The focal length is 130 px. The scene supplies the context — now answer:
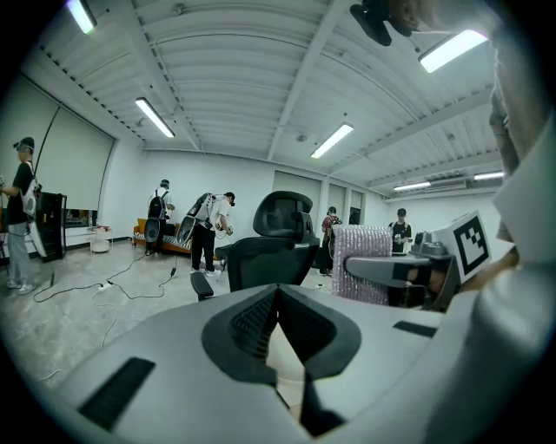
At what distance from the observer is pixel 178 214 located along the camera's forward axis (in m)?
3.02

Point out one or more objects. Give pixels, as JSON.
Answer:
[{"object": "thin cream strip", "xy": [286, 368]}]

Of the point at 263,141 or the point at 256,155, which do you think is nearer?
the point at 263,141

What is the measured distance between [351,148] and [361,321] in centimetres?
336.1

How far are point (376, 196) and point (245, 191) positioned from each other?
472.9cm

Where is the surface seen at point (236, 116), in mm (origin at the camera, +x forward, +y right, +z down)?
(1989, -745, -1931)

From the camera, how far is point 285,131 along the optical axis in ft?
7.63

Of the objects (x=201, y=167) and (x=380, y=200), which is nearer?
(x=201, y=167)

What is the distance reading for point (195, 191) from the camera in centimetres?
311.5

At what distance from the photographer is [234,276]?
0.41 m

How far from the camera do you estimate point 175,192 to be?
9.740 feet

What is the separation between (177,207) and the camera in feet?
9.87

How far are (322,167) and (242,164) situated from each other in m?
2.35

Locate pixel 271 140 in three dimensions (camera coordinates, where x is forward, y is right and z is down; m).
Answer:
(2.707, -0.127, -1.843)

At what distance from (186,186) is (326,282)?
13.440 feet

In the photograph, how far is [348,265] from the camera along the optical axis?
0.15m

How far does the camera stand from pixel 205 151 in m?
2.99

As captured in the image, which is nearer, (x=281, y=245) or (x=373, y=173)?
(x=281, y=245)
